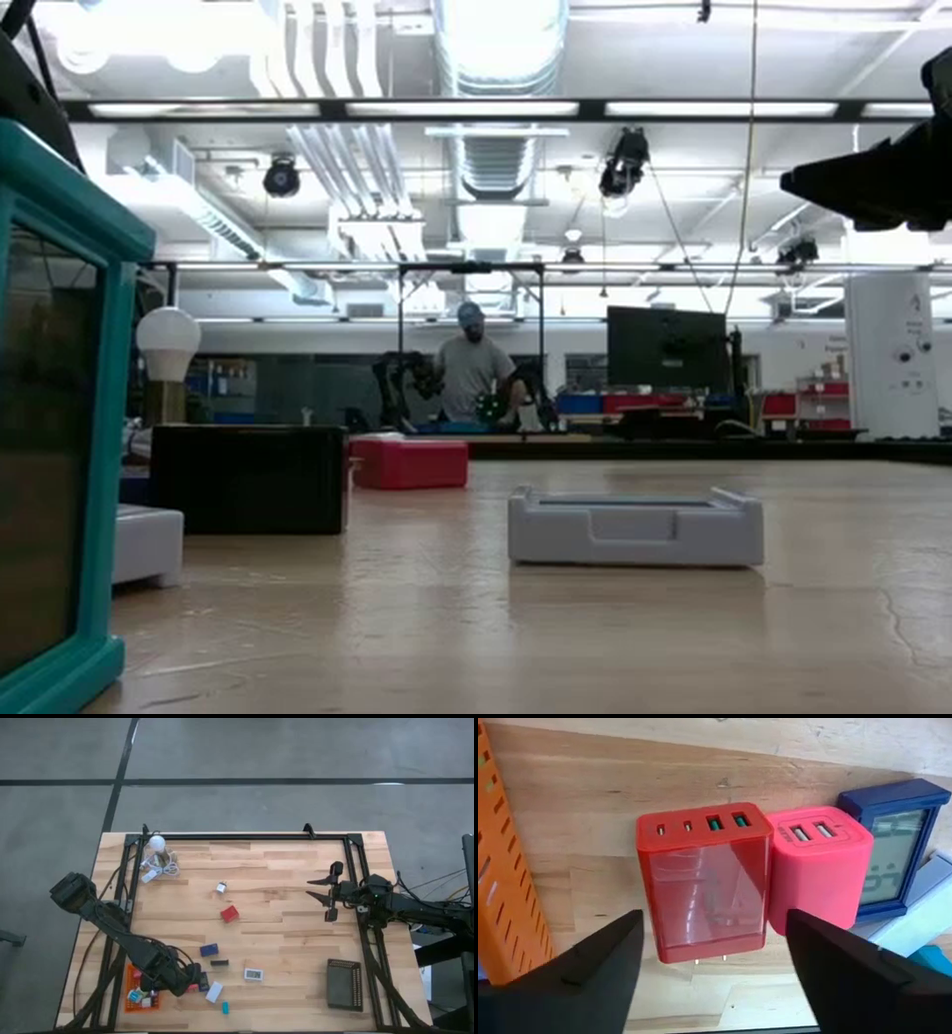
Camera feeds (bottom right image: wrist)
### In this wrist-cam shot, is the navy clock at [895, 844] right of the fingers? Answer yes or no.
yes

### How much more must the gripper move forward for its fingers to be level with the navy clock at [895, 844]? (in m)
0.020 metres

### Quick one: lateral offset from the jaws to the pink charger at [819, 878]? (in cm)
3.3 centimetres right

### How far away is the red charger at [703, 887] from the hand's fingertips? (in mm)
14 millimetres

